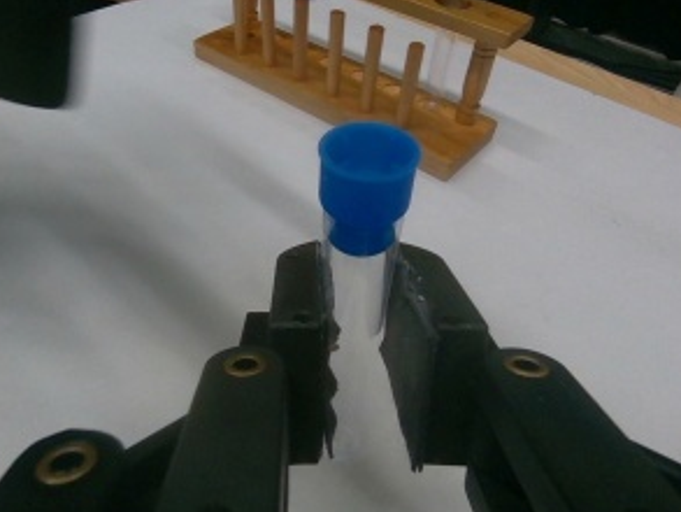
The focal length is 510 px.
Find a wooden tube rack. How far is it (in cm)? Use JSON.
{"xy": [342, 89], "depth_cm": 36.6}
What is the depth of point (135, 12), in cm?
47.6
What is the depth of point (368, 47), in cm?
31.5
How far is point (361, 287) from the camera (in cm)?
7.9
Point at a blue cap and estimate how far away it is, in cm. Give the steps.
Location: (370, 150)
Edges: (369, 122), (369, 254)
Apparent size = 254 - 122 = 132 px
Physical size ~ 1.9 cm
Distance from the camera = focal length * physical size / apparent size = 510 * 1.9 / 132 = 7.3 cm
